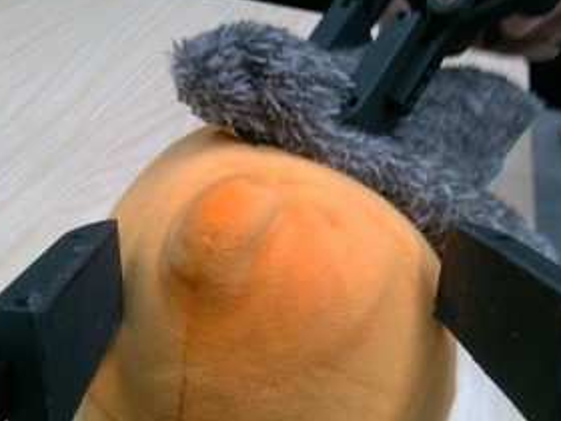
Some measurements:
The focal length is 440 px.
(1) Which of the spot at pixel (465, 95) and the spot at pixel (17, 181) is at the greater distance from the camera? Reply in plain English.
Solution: The spot at pixel (17, 181) is the farther one.
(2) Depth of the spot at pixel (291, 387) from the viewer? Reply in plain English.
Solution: The depth is 8.1 cm.
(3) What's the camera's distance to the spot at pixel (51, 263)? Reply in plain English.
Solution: Roughly 7.1 cm.
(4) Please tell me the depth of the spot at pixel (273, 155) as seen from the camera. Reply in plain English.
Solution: Looks like 11.2 cm.
